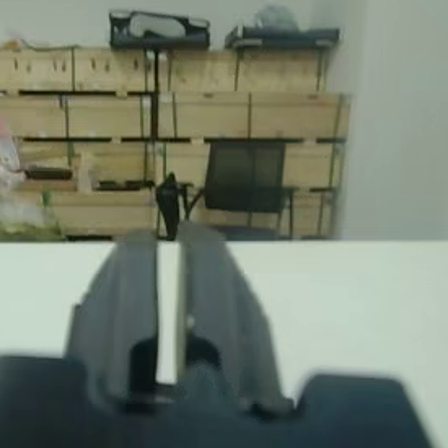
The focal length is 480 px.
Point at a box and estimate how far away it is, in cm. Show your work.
Location: (100, 69)
Endpoints: (74, 70), (147, 70)
Size in the image = 147 − 74 = 73 px
Real size ≈ 41.4 cm
Depth = focal length × real size ÷ size in the image = 480 × 41.4 ÷ 73 = 272.2 cm
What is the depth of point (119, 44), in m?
2.536
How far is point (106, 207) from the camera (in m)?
2.665
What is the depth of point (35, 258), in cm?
59.2
